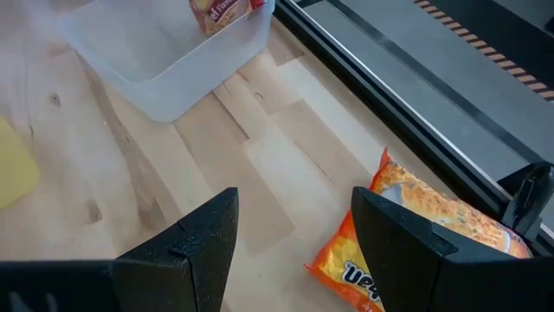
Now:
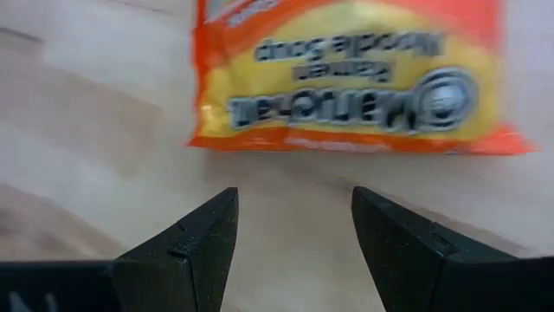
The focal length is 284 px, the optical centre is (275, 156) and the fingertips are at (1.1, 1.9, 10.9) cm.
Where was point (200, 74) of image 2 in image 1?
[338, 234]
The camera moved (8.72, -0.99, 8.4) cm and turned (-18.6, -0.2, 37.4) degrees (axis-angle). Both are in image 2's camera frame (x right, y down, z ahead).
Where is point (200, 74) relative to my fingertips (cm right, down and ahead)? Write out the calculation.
Match in image 1: (338, 234)
Lens distortion: small
With the camera's turn undone = (338, 234) rotated by (18.6, 0.2, -37.4) degrees = (343, 93)
Disparity in x = 343 - 200 = 143 px
Pixels from centre = 343 - 275 = 68 px
Depth = (focal length * move right - pixels from centre * move ahead) / disparity = (284 * 8.72 - 68 * 8.4) / 143 = (2476.48 - 571.2) / 143 = 1905.28 / 143 = 13.3 cm
Right of the camera = (x - centre x) * depth / focal length = (200 - 275) * 13.3 / 284 = -3.5 cm
Down from the camera = (y - centre y) * depth / focal length = (74 - 156) * 13.3 / 284 = -3.8 cm
Offset = (right, down, depth) - fingertips = (-3.5, -3.8, 13.3) - (1.1, 1.9, 10.9) = (-4.6, -5.7, 2.4) cm
Between the fingers? no
